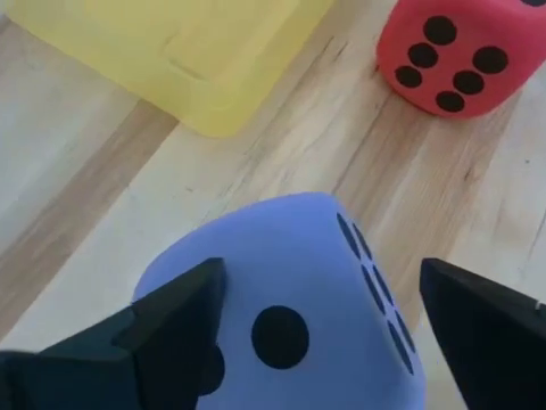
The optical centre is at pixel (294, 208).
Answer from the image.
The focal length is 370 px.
Q: Give the vector from the gripper fingertips to the red die in centimetres, in the camera frame with x right, y down, z forward.
A: (7.5, -10.0, 7.5)
